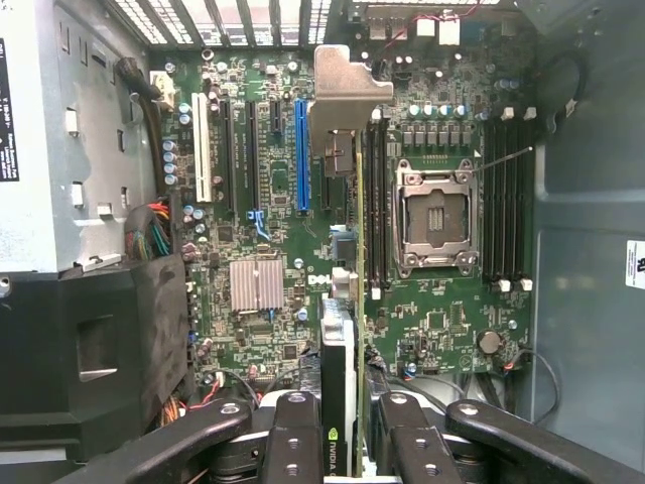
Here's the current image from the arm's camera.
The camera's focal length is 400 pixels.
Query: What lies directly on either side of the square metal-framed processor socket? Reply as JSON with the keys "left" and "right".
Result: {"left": "black memory slots", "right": "black memory slots"}
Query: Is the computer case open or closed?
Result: Open, with its inside exposed
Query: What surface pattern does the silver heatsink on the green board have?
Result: It has a pattern of parallel ridges, or fins.
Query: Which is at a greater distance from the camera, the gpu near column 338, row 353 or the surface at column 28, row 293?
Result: The surface at column 28, row 293.
